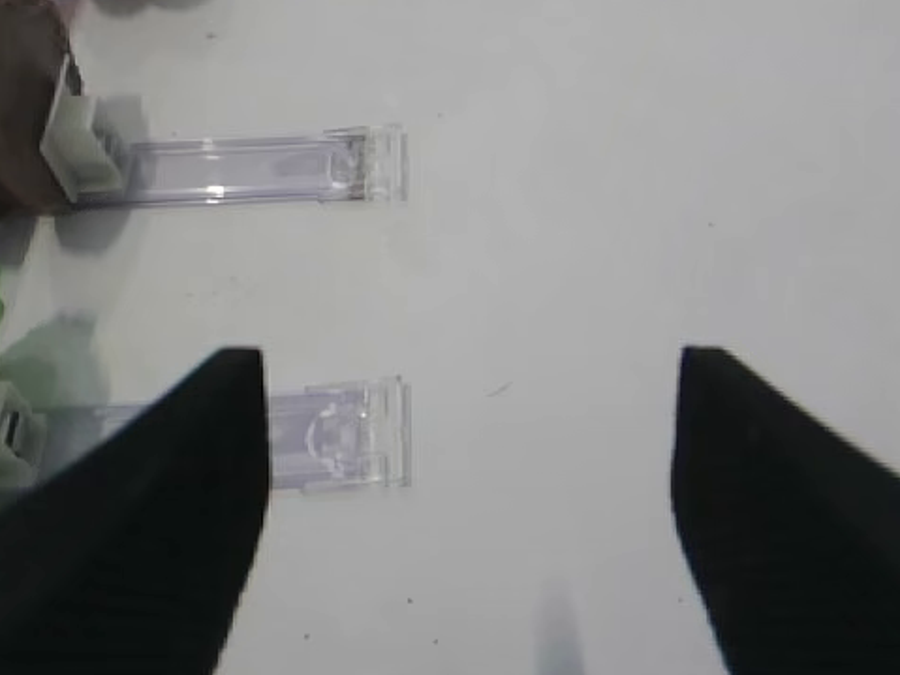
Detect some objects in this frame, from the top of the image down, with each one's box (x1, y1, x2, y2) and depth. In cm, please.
1. clear plastic rail: [75, 126, 408, 209], 40.7 cm
2. clear plastic rail: [38, 376, 411, 493], 33.3 cm

